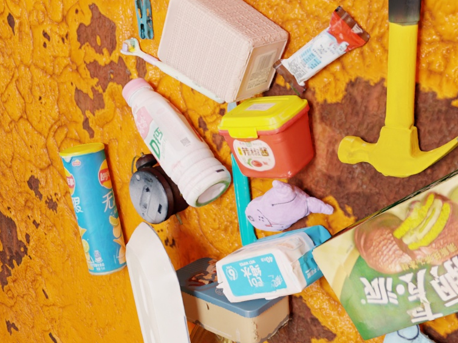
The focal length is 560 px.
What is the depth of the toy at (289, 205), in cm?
66.2
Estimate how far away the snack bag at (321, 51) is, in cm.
58.2
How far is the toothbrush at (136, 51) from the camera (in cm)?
74.2
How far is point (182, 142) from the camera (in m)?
0.715
